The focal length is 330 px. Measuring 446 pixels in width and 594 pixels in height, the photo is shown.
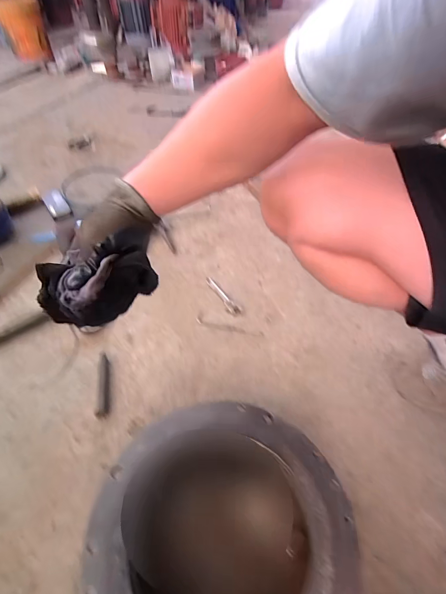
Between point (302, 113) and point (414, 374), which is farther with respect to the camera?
point (414, 374)

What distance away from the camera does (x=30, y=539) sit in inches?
20.01

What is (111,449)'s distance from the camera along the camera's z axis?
599 millimetres

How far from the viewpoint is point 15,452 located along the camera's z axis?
59.0 centimetres

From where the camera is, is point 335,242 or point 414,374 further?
point 414,374

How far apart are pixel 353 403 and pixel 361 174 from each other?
45.7 cm

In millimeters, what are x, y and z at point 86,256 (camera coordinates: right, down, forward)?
(-162, -49, 388)

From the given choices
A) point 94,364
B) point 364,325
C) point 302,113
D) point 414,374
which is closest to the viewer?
point 302,113

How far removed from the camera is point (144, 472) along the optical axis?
47.5cm

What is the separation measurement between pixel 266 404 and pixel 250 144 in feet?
1.597

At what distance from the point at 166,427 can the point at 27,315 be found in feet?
1.678

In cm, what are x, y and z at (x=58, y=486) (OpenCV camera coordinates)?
(-28.0, 32.1, 55.4)

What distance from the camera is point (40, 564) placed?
49.0cm

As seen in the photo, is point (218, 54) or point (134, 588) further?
point (218, 54)

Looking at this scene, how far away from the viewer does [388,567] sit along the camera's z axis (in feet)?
1.601

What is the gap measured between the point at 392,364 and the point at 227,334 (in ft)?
1.198

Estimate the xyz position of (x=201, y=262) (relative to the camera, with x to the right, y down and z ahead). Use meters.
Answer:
(-0.062, -0.100, 0.943)

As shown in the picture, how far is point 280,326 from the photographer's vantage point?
2.599 ft

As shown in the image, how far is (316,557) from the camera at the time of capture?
1.369 ft

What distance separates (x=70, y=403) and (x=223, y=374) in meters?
0.310

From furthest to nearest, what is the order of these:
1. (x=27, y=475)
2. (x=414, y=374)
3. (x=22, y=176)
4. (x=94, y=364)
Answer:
1. (x=22, y=176)
2. (x=94, y=364)
3. (x=414, y=374)
4. (x=27, y=475)

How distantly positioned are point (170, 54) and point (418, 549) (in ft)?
8.896

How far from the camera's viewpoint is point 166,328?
2.534 ft
